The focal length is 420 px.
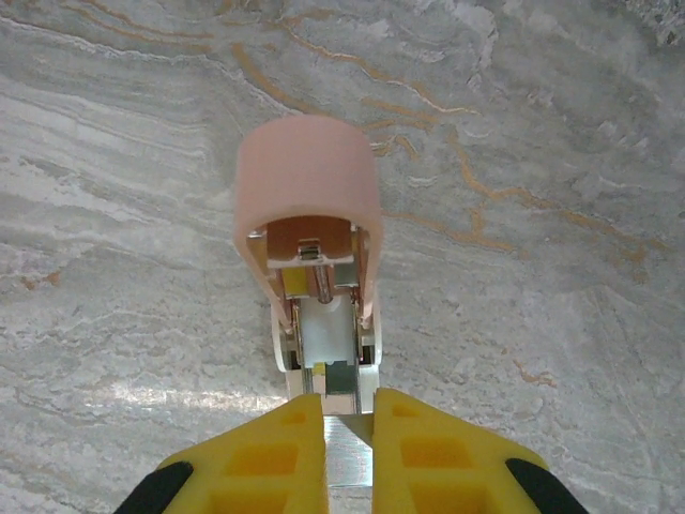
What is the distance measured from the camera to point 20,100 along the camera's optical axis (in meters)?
0.118

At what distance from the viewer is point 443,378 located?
0.430ft

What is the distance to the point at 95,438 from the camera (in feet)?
0.427

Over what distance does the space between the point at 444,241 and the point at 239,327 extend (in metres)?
0.068

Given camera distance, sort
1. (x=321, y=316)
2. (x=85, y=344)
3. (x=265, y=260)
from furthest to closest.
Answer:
(x=85, y=344), (x=321, y=316), (x=265, y=260)

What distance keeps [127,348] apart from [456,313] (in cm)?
10.2

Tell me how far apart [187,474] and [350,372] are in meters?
0.055

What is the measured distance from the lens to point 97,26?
4.60 inches

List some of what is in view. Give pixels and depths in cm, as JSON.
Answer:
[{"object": "marble table", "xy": [557, 214], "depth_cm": 12.6}, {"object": "pink stapler", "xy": [308, 172], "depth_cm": 5.9}]

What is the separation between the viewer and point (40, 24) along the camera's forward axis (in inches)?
4.58

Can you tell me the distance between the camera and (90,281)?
125mm

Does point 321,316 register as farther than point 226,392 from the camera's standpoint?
No

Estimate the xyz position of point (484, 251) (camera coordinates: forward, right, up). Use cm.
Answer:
(12.7, 4.3, 0.2)

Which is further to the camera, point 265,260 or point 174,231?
point 174,231

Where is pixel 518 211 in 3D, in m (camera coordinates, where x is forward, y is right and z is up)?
(0.126, 0.053, 0.014)

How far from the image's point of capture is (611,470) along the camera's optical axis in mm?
136

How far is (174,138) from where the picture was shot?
0.121m

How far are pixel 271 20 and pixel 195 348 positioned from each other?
0.099 m
